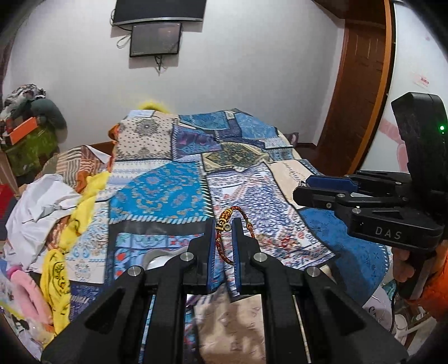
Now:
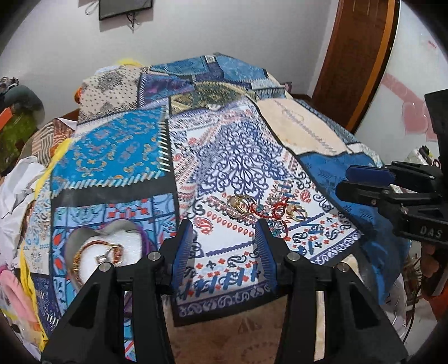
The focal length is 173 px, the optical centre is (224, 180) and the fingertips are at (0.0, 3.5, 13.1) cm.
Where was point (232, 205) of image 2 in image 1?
[259, 239]
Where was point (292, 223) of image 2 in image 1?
[292, 250]
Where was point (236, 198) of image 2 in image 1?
[260, 236]
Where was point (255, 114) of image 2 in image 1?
[270, 179]
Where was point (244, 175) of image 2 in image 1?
[265, 223]
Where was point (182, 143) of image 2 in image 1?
[219, 197]
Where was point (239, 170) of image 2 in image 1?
[262, 220]
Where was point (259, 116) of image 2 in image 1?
[273, 180]
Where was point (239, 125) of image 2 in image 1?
[261, 189]
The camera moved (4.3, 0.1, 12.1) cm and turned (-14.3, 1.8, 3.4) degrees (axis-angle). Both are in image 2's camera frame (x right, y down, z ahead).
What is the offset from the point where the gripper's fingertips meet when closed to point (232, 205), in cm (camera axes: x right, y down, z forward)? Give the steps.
In image 1: (259, 239)
Lens distortion: too large to triangulate
Depth ≈ 15.9 cm
Right of the camera = (x - centre x) * depth / focal length = (232 - 224) * 15.9 / 173 = 0.7 cm
Down from the camera = (y - centre y) * depth / focal length = (205 - 180) * 15.9 / 173 = 2.3 cm
Offset = (right, down, depth) - fingertips = (0.7, 2.3, 15.9) - (0.0, 3.5, 13.1) = (0.7, -1.2, 2.8) cm
Is that point where the fingertips would close? no
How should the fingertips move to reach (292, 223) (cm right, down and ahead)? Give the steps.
In image 1: (292, 250)
Lens distortion: too large to triangulate
Depth ≈ 14.5 cm
Right of the camera ≈ 6.2 cm
Down from the camera ≈ 3.9 cm
Offset = (right, down, depth) - fingertips = (6.2, 3.9, 14.5) - (0.0, 3.5, 13.1) = (6.2, 0.4, 1.4) cm
Is that point where the fingertips would close? no
